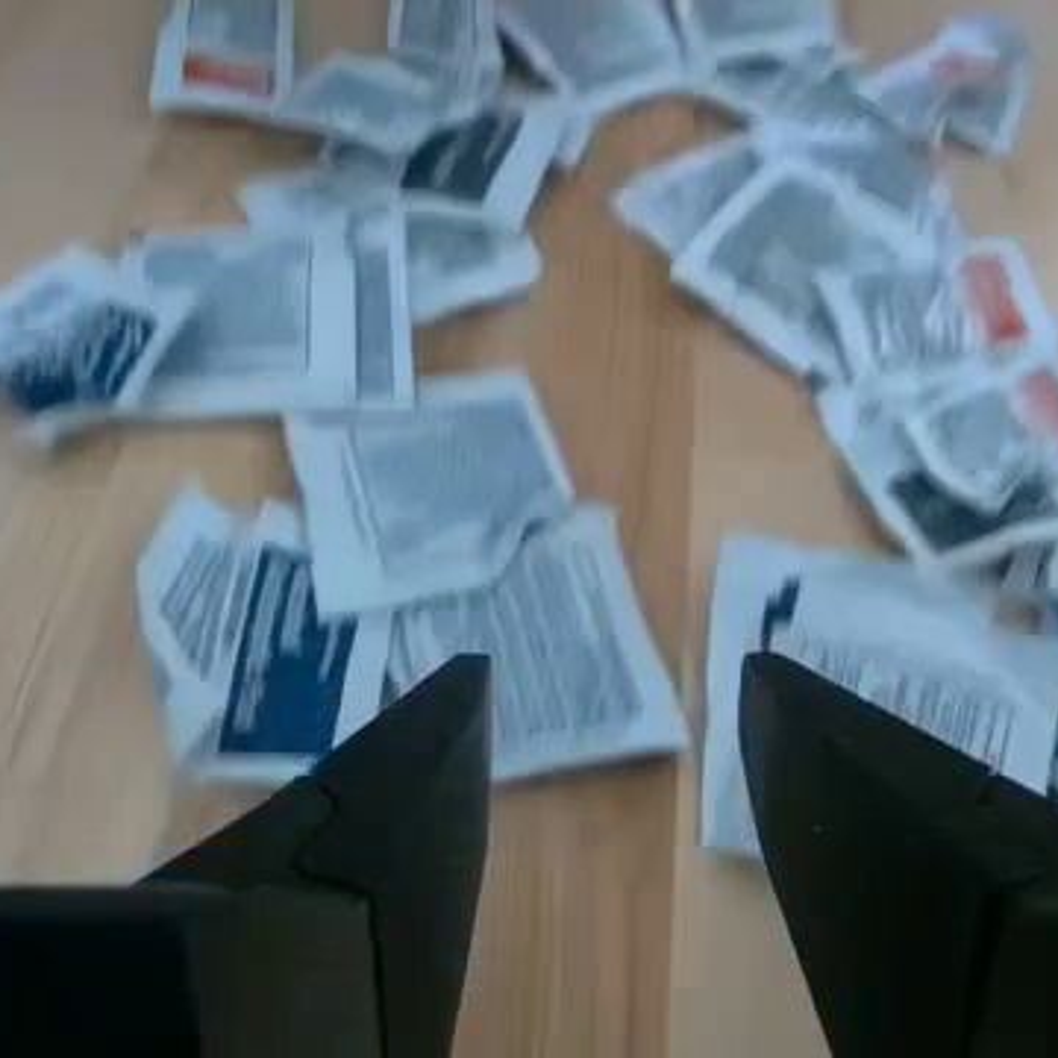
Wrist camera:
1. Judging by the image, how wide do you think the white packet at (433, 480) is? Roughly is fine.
49 mm
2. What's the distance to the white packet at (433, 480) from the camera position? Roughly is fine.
179 mm
